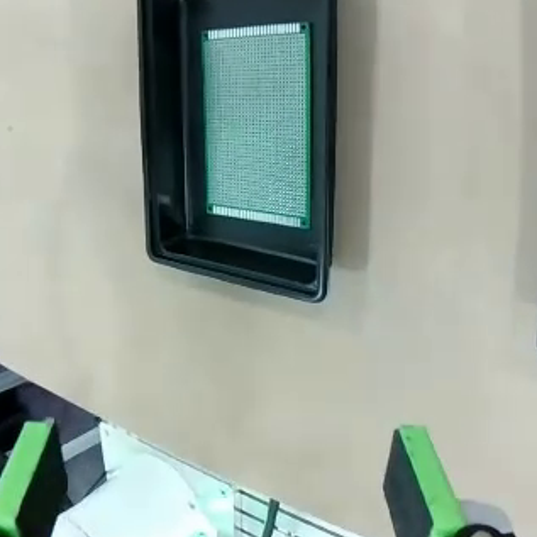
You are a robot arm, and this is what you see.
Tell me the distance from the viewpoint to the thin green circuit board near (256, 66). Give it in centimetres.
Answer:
about 34.8 centimetres
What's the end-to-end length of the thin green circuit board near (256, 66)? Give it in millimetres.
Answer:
about 120 millimetres
